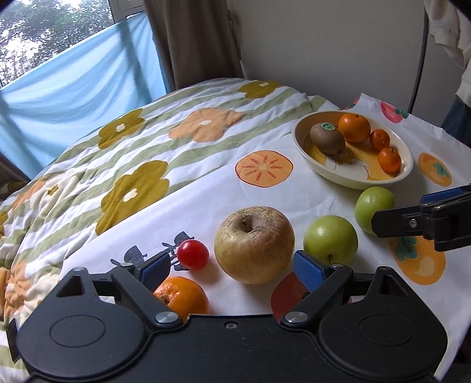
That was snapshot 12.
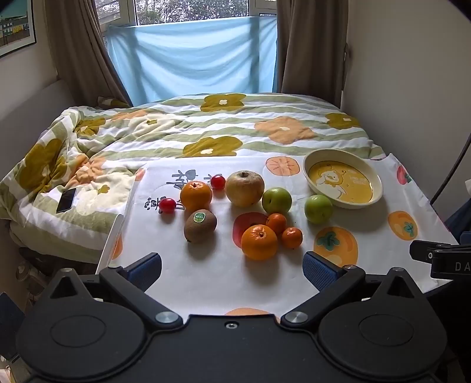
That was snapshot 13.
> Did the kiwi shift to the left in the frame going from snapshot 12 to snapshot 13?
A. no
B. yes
B
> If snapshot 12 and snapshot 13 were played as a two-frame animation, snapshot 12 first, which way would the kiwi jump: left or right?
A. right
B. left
B
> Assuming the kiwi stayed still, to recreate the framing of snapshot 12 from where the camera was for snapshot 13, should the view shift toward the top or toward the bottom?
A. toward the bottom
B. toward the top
A
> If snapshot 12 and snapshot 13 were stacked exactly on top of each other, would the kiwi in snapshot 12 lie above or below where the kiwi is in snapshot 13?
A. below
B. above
B
